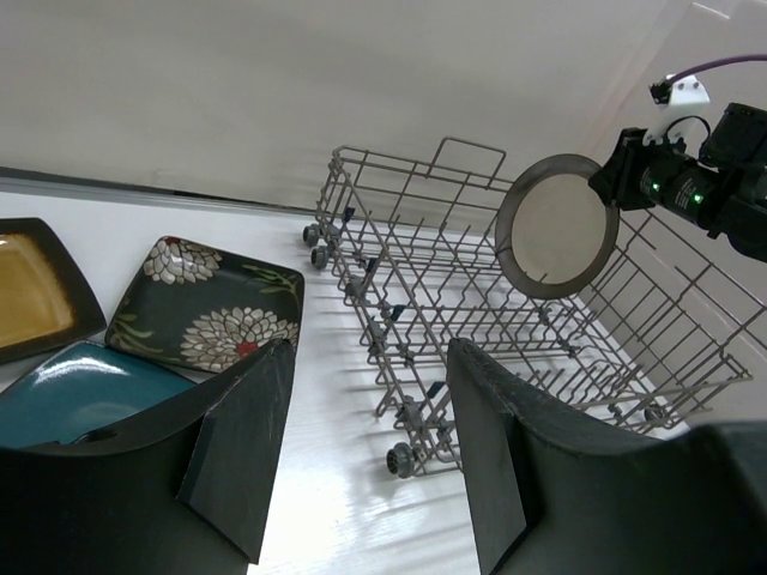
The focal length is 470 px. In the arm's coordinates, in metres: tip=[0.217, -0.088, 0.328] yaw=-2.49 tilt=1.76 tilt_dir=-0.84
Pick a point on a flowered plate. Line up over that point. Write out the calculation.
Flowered plate: at (200, 306)
Going straight down, the gripper lands: below the image
Error right in the image ≈ -0.104 m
Error up in the image ≈ 0.307 m
Image right, in the arm's axes = (cos(yaw), sin(yaw)) = (cos(-2.49), sin(-2.49)) = (-0.795, -0.606)
Image up, in the arm's axes = (-sin(yaw), cos(yaw)) = (0.606, -0.795)
Move = error right · image right + error up · image up = -0.104 · (-0.795, -0.606) + 0.307 · (0.606, -0.795) = (0.269, -0.181) m
Target = tip + move = (0.217, -0.088) + (0.269, -0.181) = (0.486, -0.269) m
Distance to move = √(0.269² + (-0.181)²) = 0.324 m
Lined up before the move (within 0.02 m)? 0.324 ≥ 0.02, so no
